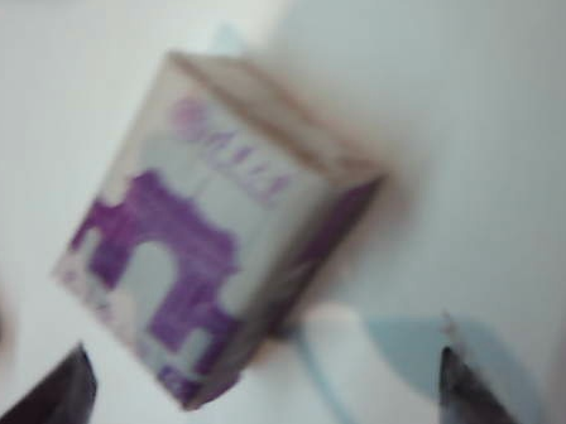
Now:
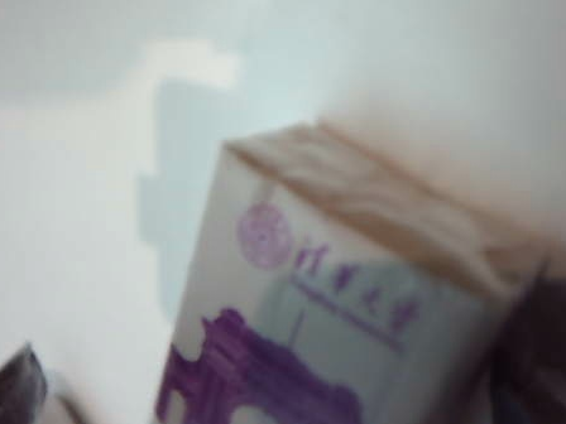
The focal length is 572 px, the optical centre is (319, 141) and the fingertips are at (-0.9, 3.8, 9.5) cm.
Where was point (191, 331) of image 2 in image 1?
[117, 184]
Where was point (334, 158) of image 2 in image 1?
[249, 82]
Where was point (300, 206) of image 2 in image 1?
[219, 105]
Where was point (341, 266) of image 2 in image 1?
[241, 148]
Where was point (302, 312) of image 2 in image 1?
[207, 176]
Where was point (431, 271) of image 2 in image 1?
[300, 158]
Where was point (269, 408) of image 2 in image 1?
[169, 243]
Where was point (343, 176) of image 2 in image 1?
[254, 94]
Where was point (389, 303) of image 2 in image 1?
[269, 176]
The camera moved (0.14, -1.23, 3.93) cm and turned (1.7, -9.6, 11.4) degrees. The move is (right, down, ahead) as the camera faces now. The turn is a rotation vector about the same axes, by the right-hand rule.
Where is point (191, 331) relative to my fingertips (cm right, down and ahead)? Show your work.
In image 1: (117, 184)
Lens distortion: small
Corrected for the turn = (117, 184) rotated by (-1.7, 9.6, -11.4) degrees = (232, 227)
Shift in y = 227 - 331 = -104 px
Pixels from centre = 227 - 141 = 86 px
Depth = (focal length * move down - pixels from centre * move ahead) / shift = (572 * (-1.23) - 86 * 3.93) / (-104) = (-703.56 - 337.98) / (-104) = -1041.54 / (-104) = 10.0 cm
Right of the camera = (x - centre x) * depth / focal length = (191 - 319) * 10.0 / 572 = -2.2 cm
Down from the camera = (y - centre y) * depth / focal length = (331 - 141) * 10.0 / 572 = 3.3 cm
Offset = (right, down, depth) - fingertips = (-2.2, 3.3, 10.0) - (-0.9, 3.8, 9.5) = (-1.3, -0.5, 0.5) cm
Would the fingertips close on that exact spot? maybe
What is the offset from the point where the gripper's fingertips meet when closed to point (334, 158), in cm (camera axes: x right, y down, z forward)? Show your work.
In image 1: (249, 82)
Lens distortion: small
Corrected for the turn = (249, 82) rotated by (-1.7, 9.6, -11.4) degrees = (336, 105)
Shift in y = 105 - 158 = -53 px
Pixels from centre = 105 - 141 = -36 px
Depth = (focal length * move down - pixels from centre * move ahead) / shift = (572 * (-1.23) - (-36) * 3.93) / (-53) = (-703.56 - (-141.48)) / (-53) = -562.08 / (-53) = 10.6 cm
Right of the camera = (x - centre x) * depth / focal length = (334 - 319) * 10.6 / 572 = 0.3 cm
Down from the camera = (y - centre y) * depth / focal length = (158 - 141) * 10.6 / 572 = 0.3 cm
Offset = (right, down, depth) - fingertips = (0.3, 0.3, 10.6) - (-0.9, 3.8, 9.5) = (1.2, -3.5, 1.1) cm
Would the fingertips close on that exact spot? no
